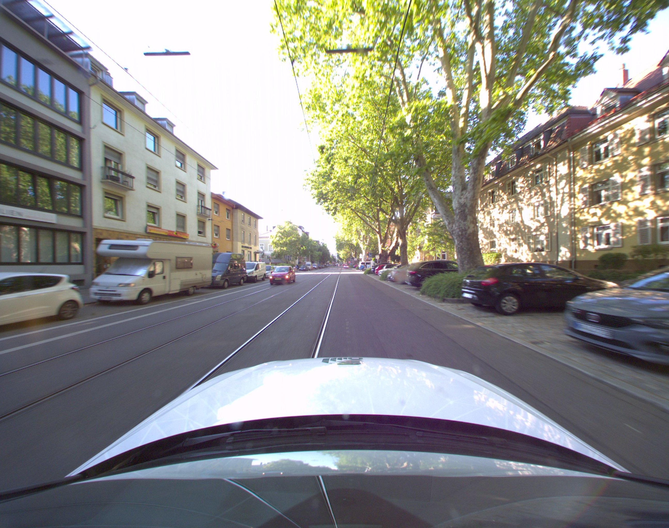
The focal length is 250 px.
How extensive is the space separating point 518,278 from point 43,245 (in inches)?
867

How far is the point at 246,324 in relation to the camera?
652 centimetres

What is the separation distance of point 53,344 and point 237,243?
32.2m

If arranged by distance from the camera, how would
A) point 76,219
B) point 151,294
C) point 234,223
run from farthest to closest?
1. point 234,223
2. point 76,219
3. point 151,294

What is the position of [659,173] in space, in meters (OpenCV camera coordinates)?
(18.15, -5.01, 14.21)

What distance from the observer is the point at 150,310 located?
9413 millimetres

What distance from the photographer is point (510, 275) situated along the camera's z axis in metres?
7.32

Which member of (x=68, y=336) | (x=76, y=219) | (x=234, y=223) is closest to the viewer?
(x=68, y=336)

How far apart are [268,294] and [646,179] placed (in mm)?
22516

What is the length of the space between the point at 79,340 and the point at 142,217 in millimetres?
18099

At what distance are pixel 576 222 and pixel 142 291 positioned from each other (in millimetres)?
27886

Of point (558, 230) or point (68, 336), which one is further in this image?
point (558, 230)

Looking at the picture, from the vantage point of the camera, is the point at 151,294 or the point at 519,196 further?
the point at 519,196

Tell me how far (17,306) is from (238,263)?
1371cm

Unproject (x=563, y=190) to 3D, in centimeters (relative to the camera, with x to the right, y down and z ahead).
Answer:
(1750, -555, 1953)

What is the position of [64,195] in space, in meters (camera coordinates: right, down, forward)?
(-16.72, -4.06, 15.25)

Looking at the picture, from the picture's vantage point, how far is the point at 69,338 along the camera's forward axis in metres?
5.66

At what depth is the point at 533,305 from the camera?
7184mm

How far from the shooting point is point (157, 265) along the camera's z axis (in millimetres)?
11646

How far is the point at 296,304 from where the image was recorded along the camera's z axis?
9.91 meters

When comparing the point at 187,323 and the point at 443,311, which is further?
the point at 443,311

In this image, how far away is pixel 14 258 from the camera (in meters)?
12.2

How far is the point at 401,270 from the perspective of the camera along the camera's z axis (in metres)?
18.4
